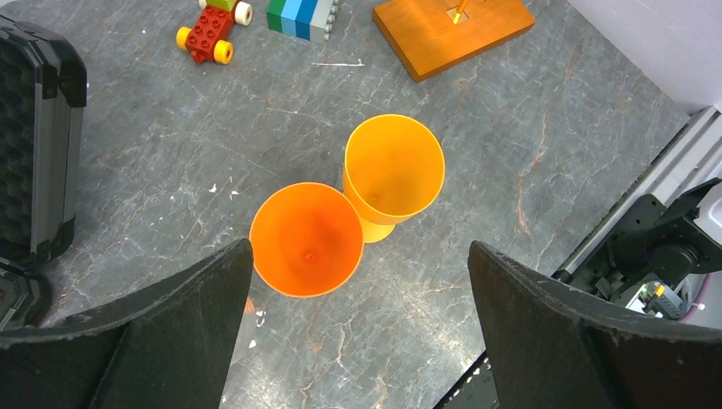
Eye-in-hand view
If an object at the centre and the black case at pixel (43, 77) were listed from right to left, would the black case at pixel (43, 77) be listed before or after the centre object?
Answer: after
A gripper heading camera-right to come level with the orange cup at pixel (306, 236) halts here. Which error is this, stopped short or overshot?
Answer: overshot
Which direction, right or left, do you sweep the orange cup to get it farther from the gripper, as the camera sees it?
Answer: left
